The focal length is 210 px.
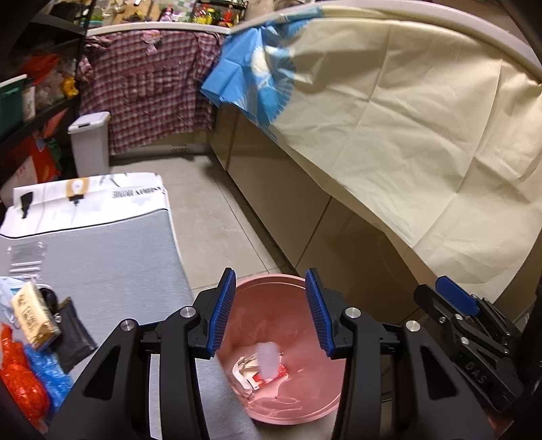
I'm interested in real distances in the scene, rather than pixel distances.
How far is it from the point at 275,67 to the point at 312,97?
185 mm

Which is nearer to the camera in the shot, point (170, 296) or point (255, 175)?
point (170, 296)

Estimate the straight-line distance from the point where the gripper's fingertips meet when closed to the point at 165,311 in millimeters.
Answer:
164

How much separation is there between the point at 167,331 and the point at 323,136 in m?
0.39

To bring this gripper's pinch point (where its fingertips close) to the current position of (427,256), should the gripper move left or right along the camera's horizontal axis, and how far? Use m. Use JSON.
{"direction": "right", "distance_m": 0.184}

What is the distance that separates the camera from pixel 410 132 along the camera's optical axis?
0.766 ft

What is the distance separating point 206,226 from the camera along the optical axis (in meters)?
0.80

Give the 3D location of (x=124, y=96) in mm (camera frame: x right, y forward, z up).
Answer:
(-760, 729, 640)

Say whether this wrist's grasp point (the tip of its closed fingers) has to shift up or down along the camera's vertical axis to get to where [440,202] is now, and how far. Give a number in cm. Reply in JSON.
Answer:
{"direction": "up", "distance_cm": 5.8}

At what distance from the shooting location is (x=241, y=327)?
1.286ft

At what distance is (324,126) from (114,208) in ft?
1.40

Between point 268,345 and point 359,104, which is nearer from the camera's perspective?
point 359,104

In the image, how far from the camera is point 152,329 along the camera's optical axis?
6.8cm

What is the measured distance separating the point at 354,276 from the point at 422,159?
0.915 feet

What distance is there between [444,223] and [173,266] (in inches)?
13.93

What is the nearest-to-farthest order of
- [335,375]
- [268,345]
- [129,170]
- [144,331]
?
[144,331]
[335,375]
[268,345]
[129,170]

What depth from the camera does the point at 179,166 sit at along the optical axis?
1.10 metres

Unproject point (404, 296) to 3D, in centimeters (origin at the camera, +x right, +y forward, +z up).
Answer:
(24.2, 30.5, -13.8)

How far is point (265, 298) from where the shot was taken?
366 millimetres

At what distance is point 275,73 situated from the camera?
1.497 feet

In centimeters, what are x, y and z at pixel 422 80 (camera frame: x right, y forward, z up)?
(23.1, 19.8, 21.4)

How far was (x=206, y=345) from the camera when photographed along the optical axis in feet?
0.20

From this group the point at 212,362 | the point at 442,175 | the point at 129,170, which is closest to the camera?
the point at 212,362

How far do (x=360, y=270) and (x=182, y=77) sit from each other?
3.811ft

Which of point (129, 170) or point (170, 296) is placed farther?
point (129, 170)

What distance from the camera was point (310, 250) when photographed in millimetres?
535

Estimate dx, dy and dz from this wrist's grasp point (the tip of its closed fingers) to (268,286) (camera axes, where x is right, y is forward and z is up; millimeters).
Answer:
(-5, 224, -82)
